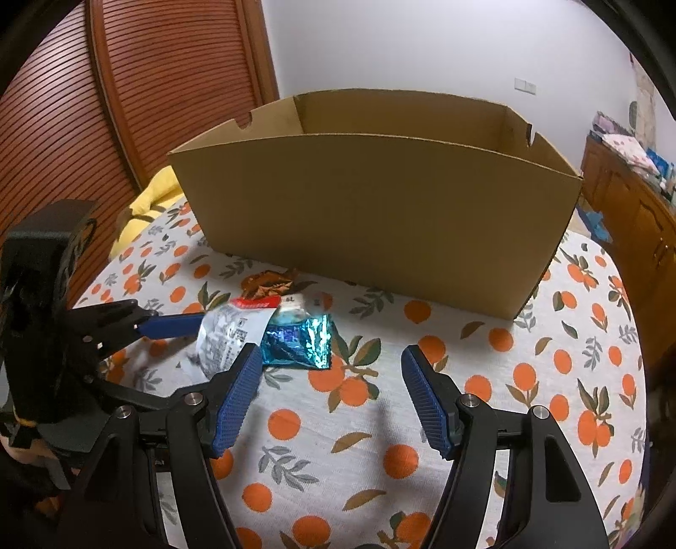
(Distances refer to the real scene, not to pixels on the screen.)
What is the Euclidean distance between the point at (216, 294) and the point at (327, 74)?
2098 mm.
Estimate the true distance between the point at (381, 123) and the point at (527, 287).
280 mm.
Looking at this photo, what's the depth of the point at (327, 74)?
1566 mm.
What is the depth separation between the point at (522, 205) and the point at (381, 123), the farther of the two?
200 mm.
Quick one: depth of the point at (216, 294)?
224 mm.
Estimate depth: the point at (336, 406).
146 mm.
The point at (527, 287) — depth?
136 mm.
